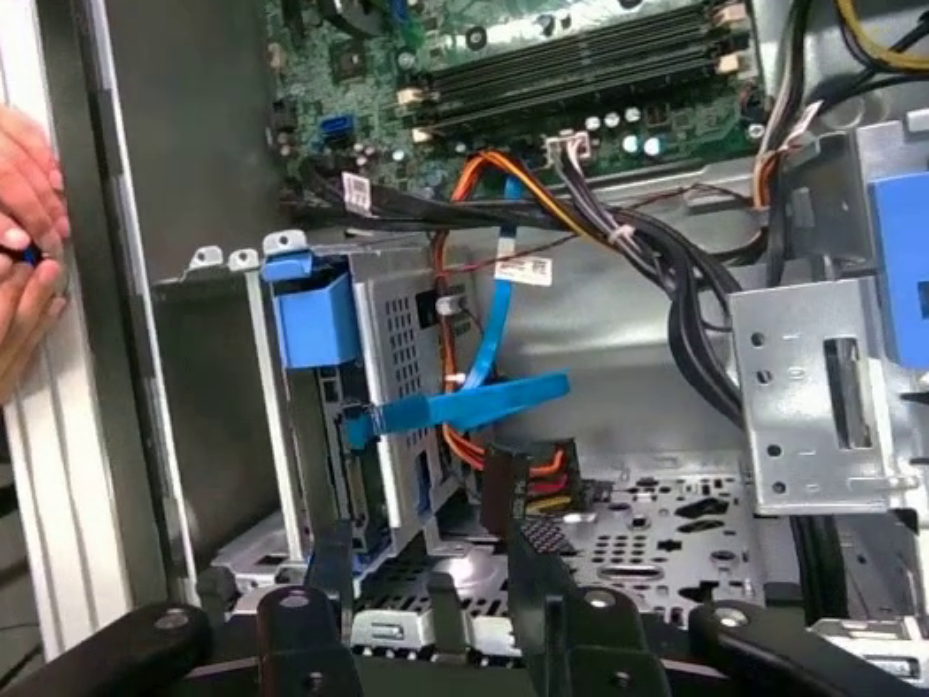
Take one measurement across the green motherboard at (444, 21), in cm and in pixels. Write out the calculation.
True size ≈ 25.0 cm
Opposite edges: (266, 21), (749, 21)
Size in the image = 749 - 266 = 483 px
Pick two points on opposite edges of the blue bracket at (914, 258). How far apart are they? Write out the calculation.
True size ≈ 4.5 cm
Opposite edges: (914, 176), (914, 367)
Size in the image = 367 - 176 = 191 px
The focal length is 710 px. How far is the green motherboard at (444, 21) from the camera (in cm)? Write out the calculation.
Depth = focal length · true size / size in the image = 710 · 25.0 / 483 = 36.7 cm
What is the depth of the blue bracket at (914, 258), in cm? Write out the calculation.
Depth = focal length · true size / size in the image = 710 · 4.5 / 191 = 16.7 cm
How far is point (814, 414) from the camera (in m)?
0.181
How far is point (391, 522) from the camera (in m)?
0.248
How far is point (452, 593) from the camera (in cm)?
21.9
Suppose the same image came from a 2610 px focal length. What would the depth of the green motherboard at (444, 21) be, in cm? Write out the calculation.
Depth = focal length · true size / size in the image = 2610 · 25.0 / 483 = 135.1 cm
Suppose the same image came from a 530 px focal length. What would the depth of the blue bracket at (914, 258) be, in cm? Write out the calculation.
Depth = focal length · true size / size in the image = 530 · 4.5 / 191 = 12.5 cm
